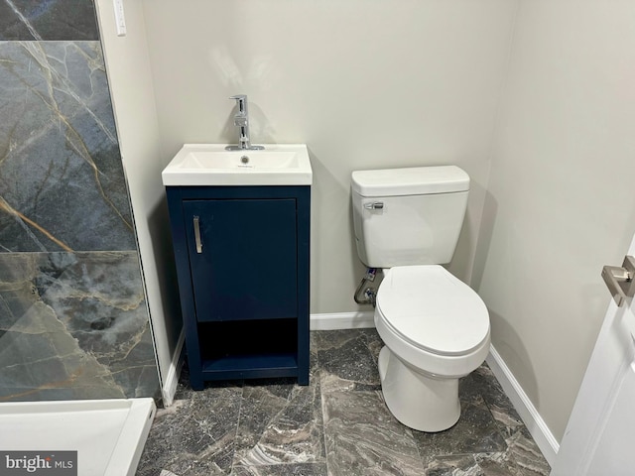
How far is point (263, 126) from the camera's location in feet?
5.76

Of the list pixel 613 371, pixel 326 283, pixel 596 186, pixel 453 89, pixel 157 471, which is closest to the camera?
pixel 613 371

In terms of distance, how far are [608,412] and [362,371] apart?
1088 mm

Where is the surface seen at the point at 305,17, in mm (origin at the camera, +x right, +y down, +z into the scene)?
(-43, -773, 1596)

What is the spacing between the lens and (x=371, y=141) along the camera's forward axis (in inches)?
71.3

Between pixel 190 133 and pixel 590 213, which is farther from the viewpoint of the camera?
pixel 190 133

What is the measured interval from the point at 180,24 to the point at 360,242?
1036 millimetres

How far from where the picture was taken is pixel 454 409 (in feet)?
5.45

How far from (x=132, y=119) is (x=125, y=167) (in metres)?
0.18

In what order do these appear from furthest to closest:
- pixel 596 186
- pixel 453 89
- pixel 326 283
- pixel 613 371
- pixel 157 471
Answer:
pixel 326 283
pixel 453 89
pixel 157 471
pixel 596 186
pixel 613 371

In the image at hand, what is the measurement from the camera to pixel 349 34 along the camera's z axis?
1.63 m

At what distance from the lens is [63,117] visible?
1263 millimetres

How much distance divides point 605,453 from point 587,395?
12cm

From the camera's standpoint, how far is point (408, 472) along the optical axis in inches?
58.7

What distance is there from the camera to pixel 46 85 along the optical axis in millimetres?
1229

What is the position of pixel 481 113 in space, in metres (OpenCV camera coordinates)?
(0.65, -0.49, 1.80)

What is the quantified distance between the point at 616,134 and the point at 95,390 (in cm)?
183

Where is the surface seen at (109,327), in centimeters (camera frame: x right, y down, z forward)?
(-70, 30, 154)

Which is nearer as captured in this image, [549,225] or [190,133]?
[549,225]

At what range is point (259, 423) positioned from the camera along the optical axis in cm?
166

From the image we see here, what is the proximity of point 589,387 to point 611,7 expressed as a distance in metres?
0.97

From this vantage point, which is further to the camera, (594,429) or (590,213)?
(590,213)

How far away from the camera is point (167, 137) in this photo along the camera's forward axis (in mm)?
1758
